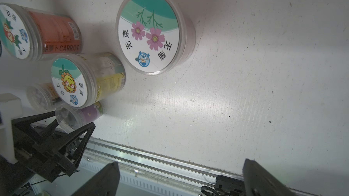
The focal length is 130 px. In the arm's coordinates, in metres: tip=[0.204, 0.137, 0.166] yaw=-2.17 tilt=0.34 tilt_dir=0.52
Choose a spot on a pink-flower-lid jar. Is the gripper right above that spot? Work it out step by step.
Pink-flower-lid jar: at (149, 31)
Going straight down, the gripper lands at: (199, 95)
Error right in the image ≈ -0.050 m
Error up in the image ≈ 0.093 m
Image right, in the arm's axes = (cos(yaw), sin(yaw)) = (cos(-2.17), sin(-2.17)) = (-0.564, -0.826)
Image up, in the arm's axes = (-sin(yaw), cos(yaw)) = (0.826, -0.564)
Move = error right · image right + error up · image up = -0.050 · (-0.564, -0.826) + 0.093 · (0.826, -0.564) = (0.105, -0.011) m
Goal = tip + move = (0.204, 0.137) + (0.105, -0.011) = (0.309, 0.126) m
Distance to move = √(0.105² + (-0.011)²) = 0.106 m
Lined up (within 0.02 m)? 0.106 ≥ 0.02, so no
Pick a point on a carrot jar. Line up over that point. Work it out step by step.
Carrot jar: at (57, 35)
Going straight down, the gripper lands at: (199, 95)
Error right in the image ≈ -0.252 m
Error up in the image ≈ 0.094 m
Image right, in the arm's axes = (cos(yaw), sin(yaw)) = (cos(-2.17), sin(-2.17)) = (-0.564, -0.826)
Image up, in the arm's axes = (-sin(yaw), cos(yaw)) = (0.826, -0.564)
Move = error right · image right + error up · image up = -0.252 · (-0.564, -0.826) + 0.094 · (0.826, -0.564) = (0.220, 0.155) m
Goal = tip + move = (0.204, 0.137) + (0.220, 0.155) = (0.424, 0.292) m
Distance to move = √(0.220² + 0.155²) = 0.269 m
Lined up before moving (within 0.02 m)? 0.269 ≥ 0.02, so no
